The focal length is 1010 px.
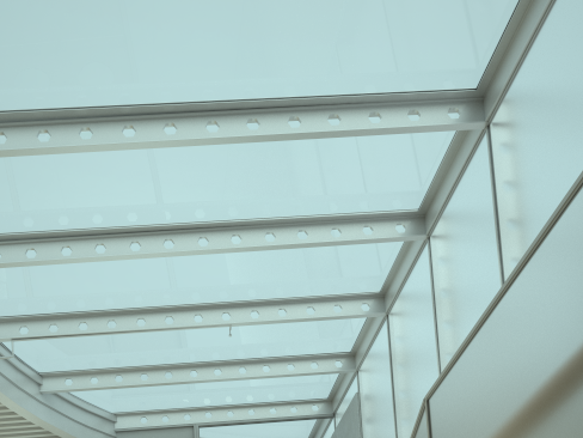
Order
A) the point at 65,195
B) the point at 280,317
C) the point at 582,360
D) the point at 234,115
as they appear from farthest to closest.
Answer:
1. the point at 280,317
2. the point at 65,195
3. the point at 234,115
4. the point at 582,360

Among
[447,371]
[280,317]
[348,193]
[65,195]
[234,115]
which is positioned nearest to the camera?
[447,371]

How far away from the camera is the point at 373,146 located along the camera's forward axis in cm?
884

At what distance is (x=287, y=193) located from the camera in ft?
30.5

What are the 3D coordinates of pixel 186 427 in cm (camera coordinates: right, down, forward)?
(-143, 270, 1395)

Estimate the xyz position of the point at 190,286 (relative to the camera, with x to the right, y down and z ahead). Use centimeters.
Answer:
(-101, 64, 1063)

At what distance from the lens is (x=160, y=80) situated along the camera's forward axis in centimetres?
771

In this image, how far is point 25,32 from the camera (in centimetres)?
711

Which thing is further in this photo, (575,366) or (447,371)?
(447,371)

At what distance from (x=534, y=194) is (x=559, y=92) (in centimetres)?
63

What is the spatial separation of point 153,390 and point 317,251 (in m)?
3.96

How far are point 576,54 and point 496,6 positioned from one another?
0.95 m

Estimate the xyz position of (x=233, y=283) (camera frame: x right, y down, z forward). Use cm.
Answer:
(-58, 61, 1068)

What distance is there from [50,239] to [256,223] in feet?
5.94

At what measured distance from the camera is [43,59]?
24.1ft

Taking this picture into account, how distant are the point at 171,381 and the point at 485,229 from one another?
17.8ft

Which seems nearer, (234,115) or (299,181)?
(234,115)

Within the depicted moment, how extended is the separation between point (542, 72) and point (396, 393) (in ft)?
14.3

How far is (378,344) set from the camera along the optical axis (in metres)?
11.7

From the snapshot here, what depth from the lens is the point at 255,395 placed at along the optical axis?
13866mm

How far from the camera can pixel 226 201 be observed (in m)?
9.27

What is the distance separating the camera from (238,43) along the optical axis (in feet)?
24.6
